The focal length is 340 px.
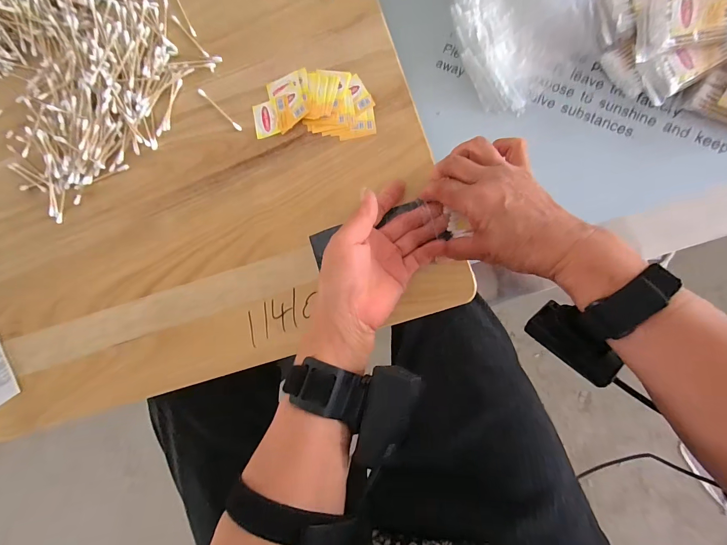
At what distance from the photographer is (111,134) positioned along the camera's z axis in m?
0.39

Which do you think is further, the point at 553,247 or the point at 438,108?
the point at 438,108

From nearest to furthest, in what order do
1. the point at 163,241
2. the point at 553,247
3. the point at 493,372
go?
the point at 553,247 < the point at 493,372 < the point at 163,241

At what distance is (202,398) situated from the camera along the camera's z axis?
1.239ft

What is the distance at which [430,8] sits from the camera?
0.41m

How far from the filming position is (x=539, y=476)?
0.30 metres

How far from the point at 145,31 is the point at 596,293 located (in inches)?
20.60

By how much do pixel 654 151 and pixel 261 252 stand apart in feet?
1.43

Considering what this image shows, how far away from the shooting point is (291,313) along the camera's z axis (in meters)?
0.35

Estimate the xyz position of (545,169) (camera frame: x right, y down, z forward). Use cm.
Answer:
(21.1, -11.9, 39.7)

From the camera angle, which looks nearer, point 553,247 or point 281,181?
point 553,247

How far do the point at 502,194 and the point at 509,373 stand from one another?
0.18m

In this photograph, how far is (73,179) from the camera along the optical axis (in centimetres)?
39.1

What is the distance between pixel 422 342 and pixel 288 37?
1.202 ft

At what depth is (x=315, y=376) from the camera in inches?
9.75

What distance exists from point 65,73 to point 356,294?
435mm

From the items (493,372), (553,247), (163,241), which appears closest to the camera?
(553,247)

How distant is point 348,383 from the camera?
10.10 inches

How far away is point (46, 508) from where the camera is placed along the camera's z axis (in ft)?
3.00

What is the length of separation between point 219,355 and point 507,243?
0.997ft

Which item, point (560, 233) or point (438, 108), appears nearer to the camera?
point (560, 233)

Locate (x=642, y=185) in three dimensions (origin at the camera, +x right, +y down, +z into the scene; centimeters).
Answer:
(30.9, -9.6, 37.9)

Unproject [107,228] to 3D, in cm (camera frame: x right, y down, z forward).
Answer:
(-29.5, -5.1, 39.2)
